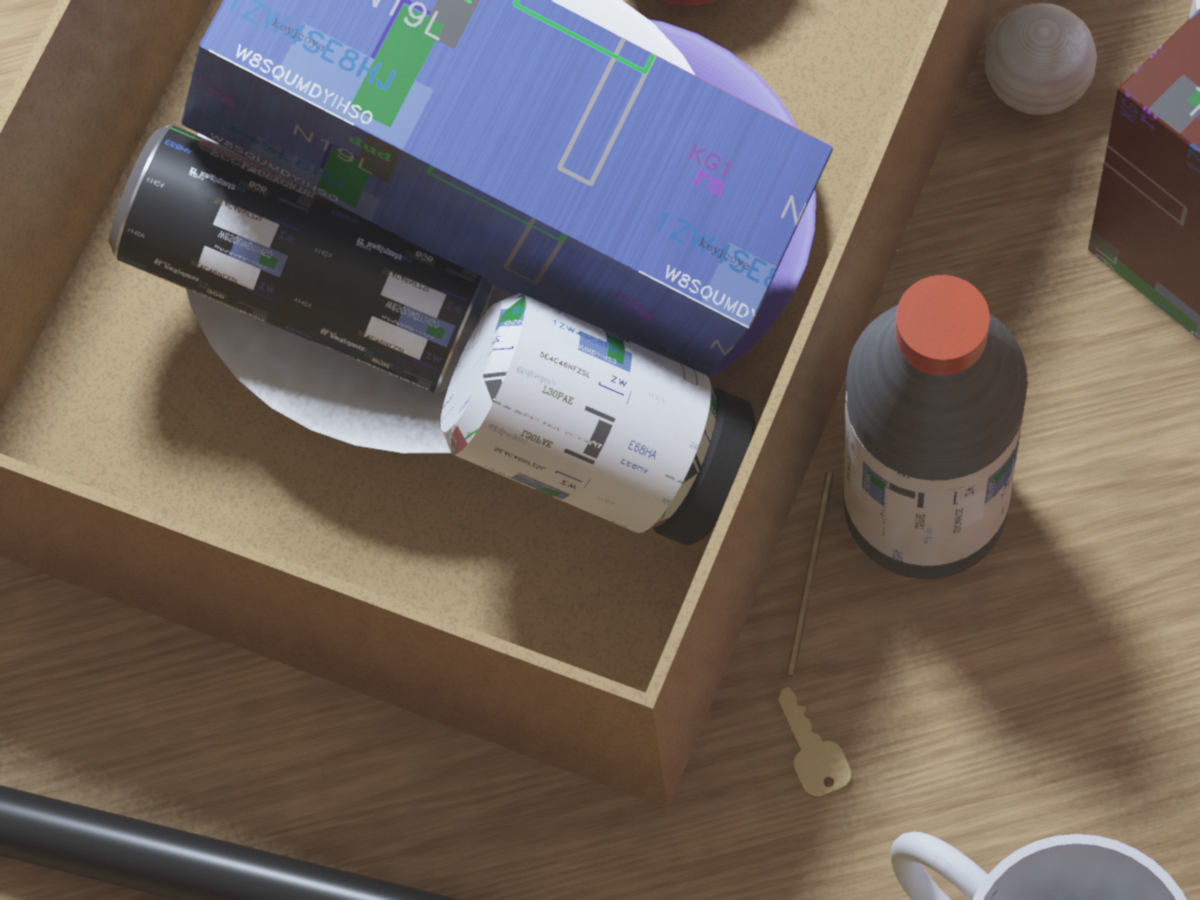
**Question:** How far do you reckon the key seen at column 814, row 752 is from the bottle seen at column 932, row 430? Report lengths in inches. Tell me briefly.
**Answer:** Just about 5.9 in.

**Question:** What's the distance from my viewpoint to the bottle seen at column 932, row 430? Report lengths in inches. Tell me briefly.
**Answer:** Approximately 41.3 in.

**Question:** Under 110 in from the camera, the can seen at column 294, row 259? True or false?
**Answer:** True.

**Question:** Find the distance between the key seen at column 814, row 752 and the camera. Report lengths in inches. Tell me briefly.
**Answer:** About 44.8 in.

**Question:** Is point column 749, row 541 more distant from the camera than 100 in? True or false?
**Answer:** False.

